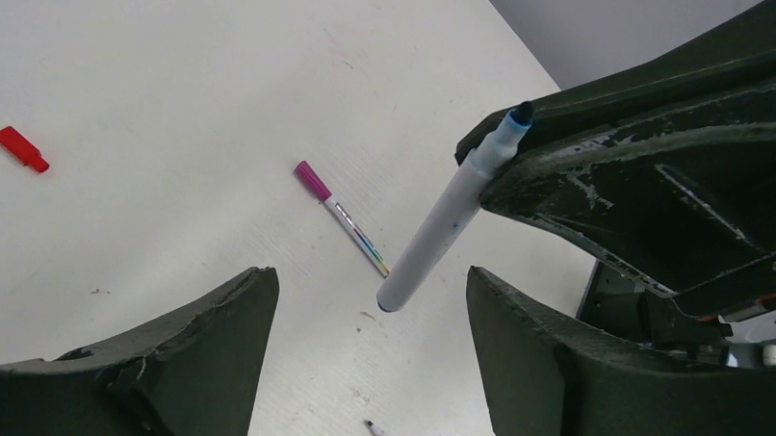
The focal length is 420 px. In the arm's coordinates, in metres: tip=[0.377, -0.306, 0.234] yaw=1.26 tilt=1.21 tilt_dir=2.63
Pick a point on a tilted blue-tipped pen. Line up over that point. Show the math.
Tilted blue-tipped pen: at (446, 221)
Going straight down, the gripper lands at: (368, 277)
Error right in the image ≈ -0.013 m (as if seen from straight overhead; perspective puts the point's pixel right of the landing spot)
Error up in the image ≈ 0.002 m
Image right, in the arm's axes = (cos(yaw), sin(yaw)) = (cos(1.26), sin(1.26)) = (0.306, 0.952)
Image up, in the arm's axes = (-sin(yaw), cos(yaw)) = (-0.952, 0.306)
Move = error right × image right + error up × image up = -0.013 × (0.306, 0.952) + 0.002 × (-0.952, 0.306) = (-0.006, -0.012) m
Goal = tip + move = (0.377, -0.306) + (-0.006, -0.012) = (0.371, -0.318) m
Length of the move = √((-0.006)² + (-0.012)²) = 0.013 m
Lined up already (within 0.02 m)? 0.013 < 0.02, so yes
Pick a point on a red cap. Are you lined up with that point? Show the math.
Red cap: at (19, 148)
Going straight down, the gripper lands at: (368, 277)
Error right in the image ≈ -0.162 m
Error up in the image ≈ 0.101 m
Image right, in the arm's axes = (cos(yaw), sin(yaw)) = (cos(1.26), sin(1.26)) = (0.306, 0.952)
Image up, in the arm's axes = (-sin(yaw), cos(yaw)) = (-0.952, 0.306)
Move = error right × image right + error up × image up = -0.162 × (0.306, 0.952) + 0.101 × (-0.952, 0.306) = (-0.146, -0.123) m
Goal = tip + move = (0.377, -0.306) + (-0.146, -0.123) = (0.231, -0.429) m
Length of the move = √((-0.146)² + (-0.123)²) = 0.191 m
Lined up (within 0.02 m)? 0.191 ≥ 0.02, so no
